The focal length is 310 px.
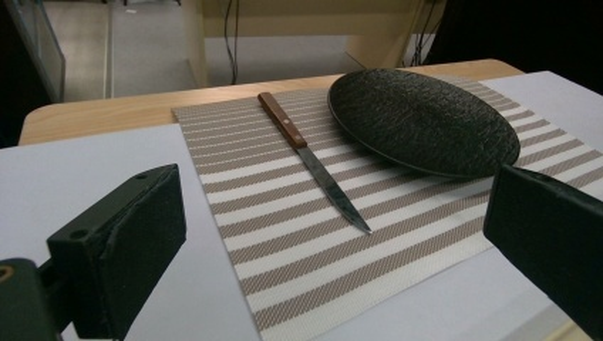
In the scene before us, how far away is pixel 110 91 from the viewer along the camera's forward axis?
1.599 m

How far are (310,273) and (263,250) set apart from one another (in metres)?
0.036

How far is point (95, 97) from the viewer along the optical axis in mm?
1551

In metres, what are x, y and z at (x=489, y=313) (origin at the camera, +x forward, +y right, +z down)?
(0.203, 0.125, 0.094)

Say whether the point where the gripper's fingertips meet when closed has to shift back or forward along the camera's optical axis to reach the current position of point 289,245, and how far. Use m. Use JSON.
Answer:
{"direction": "forward", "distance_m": 0.110}

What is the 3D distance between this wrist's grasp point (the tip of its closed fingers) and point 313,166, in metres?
0.170

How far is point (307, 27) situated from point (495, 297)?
61.25 inches

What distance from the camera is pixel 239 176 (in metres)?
0.265

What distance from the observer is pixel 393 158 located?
27.6 cm

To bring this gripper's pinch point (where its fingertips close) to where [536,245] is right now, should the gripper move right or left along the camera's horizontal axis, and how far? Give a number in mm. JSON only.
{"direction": "right", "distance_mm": 50}

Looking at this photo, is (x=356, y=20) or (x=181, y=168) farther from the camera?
(x=356, y=20)

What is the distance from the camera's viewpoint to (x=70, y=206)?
222 millimetres

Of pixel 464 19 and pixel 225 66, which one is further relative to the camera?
pixel 225 66

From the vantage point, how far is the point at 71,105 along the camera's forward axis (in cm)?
34.4

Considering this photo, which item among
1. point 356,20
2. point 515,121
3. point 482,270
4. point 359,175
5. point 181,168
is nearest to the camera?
point 482,270

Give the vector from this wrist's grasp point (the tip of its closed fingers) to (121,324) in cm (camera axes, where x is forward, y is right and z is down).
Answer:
(-4.9, -4.7, 3.0)

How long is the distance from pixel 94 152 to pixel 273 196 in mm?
160

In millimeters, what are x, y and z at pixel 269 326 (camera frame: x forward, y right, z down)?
(179, -19, 90)

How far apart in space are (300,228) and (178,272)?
0.292 feet

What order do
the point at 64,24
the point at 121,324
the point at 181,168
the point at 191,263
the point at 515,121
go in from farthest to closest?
the point at 64,24 → the point at 515,121 → the point at 181,168 → the point at 191,263 → the point at 121,324

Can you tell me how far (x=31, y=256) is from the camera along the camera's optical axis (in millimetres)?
192

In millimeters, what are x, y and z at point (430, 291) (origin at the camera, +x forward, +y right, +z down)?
(209, 87, 83)

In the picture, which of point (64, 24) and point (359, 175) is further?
point (64, 24)

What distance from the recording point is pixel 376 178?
0.286 meters

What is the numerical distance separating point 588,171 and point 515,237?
36.9 cm

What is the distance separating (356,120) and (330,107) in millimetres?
31

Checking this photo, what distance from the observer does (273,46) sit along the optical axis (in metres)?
2.255
